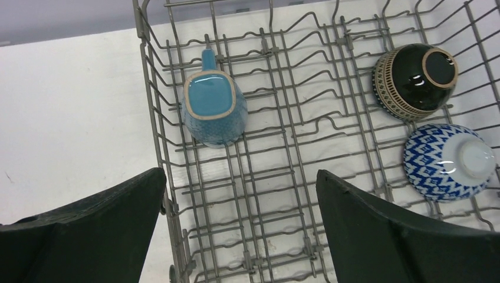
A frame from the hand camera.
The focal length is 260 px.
Prompt: Keeping the light-blue mug where it is, which way must the blue-white bowl at (450,162) be moved to reach it, right or left?
Response: left

Prompt: On the screen, to get to the light-blue mug, which vertical direction does the blue-white bowl at (450,162) need to take?
Response: up

